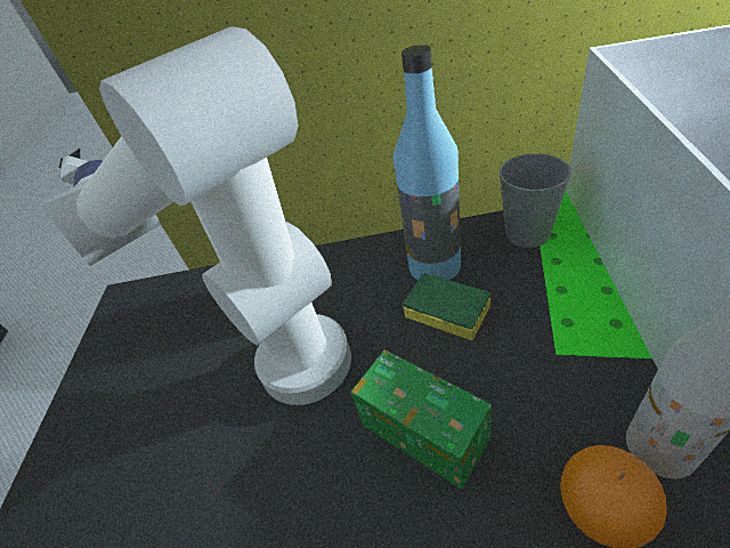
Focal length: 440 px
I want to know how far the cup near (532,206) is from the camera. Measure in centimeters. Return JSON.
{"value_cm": 58.0}
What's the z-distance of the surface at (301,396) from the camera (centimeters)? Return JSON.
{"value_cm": 50.7}
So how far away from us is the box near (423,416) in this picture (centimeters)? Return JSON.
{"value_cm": 41.0}
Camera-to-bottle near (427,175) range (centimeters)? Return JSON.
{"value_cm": 50.1}
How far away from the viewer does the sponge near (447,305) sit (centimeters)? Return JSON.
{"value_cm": 55.7}
